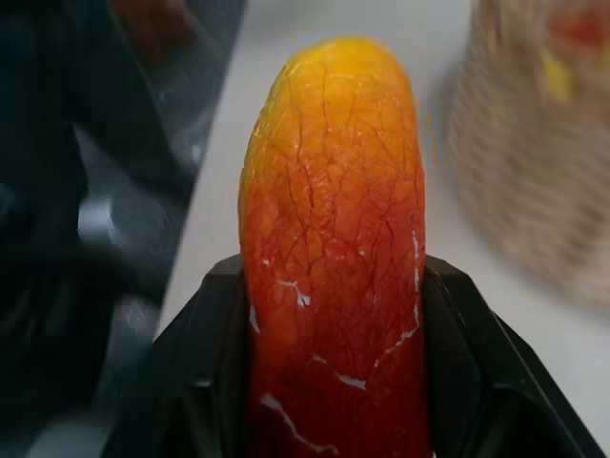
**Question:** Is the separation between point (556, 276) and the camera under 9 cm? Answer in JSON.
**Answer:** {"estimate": false}

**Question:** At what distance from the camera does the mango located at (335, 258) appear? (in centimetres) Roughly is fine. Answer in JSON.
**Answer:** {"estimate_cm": 7}

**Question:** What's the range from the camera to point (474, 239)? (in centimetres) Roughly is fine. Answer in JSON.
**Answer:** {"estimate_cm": 21}

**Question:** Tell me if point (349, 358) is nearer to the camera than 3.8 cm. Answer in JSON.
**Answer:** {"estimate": false}

